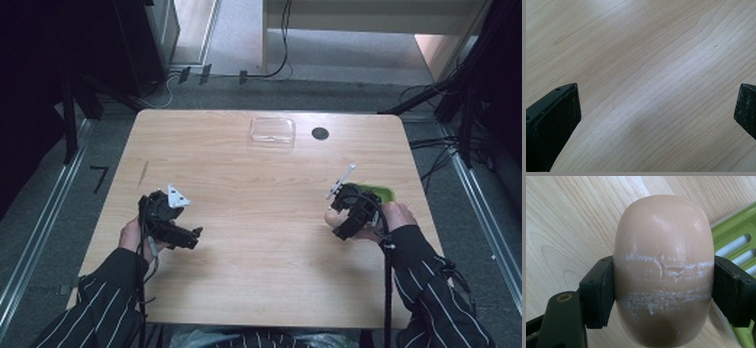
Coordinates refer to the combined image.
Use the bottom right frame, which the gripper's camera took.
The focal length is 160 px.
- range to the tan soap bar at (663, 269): 2.9 inches
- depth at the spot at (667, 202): 3.1 inches
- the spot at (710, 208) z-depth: 6.1 inches
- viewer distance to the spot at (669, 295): 3.0 inches
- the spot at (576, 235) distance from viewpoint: 6.0 inches
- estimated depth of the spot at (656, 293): 3.0 inches
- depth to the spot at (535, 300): 6.2 inches
